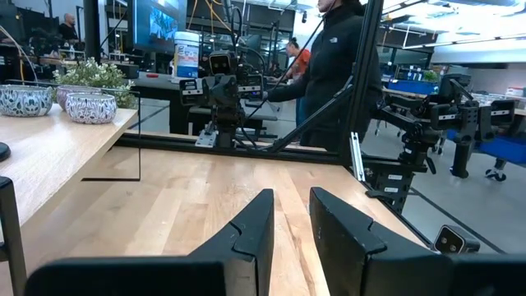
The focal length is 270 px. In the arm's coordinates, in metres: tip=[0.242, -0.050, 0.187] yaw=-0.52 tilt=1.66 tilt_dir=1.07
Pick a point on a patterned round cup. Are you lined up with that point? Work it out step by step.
Patterned round cup: at (90, 107)
Where the gripper would land if lowered straight down: below the image
Gap right in the image ≈ -0.249 m
Gap up in the image ≈ 0.257 m
Image right, in the arm's axes = (cos(yaw), sin(yaw)) = (cos(-0.52), sin(-0.52)) = (0.868, -0.497)
Image up, in the arm's axes = (-sin(yaw), cos(yaw)) = (0.497, 0.868)
Move = gap right * image right + gap up * image up = -0.249 * (0.868, -0.497) + 0.257 * (0.497, 0.868) = (-0.088, 0.347) m
Goal = tip + move = (0.242, -0.050) + (-0.088, 0.347) = (0.154, 0.297) m
Length of the move = sqrt((-0.088)^2 + 0.347^2) = 0.358 m
Lined up (within 0.02 m)? 0.358 >= 0.02, so no
